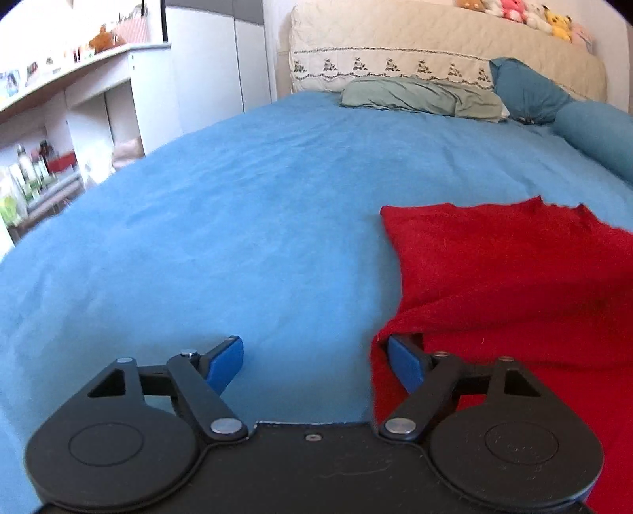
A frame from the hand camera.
> For this photo, is the headboard located at (x=435, y=44) or the spot at pixel (x=273, y=311) closer to the camera?
The spot at pixel (x=273, y=311)
> Point to a blue bed sheet.
(x=245, y=222)
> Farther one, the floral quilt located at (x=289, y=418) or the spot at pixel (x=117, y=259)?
Not in frame
> Where in the image do you see a dark blue pillow, and how far from the camera (in cm)?
(x=526, y=93), 86.2 centimeters
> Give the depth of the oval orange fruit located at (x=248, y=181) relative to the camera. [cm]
No oval orange fruit in this image
> Do you have the red knit garment in sight? Answer yes or no.
Yes
> The spot at pixel (x=234, y=267) vs the spot at pixel (x=324, y=166), which is nearer the lens?
The spot at pixel (x=234, y=267)
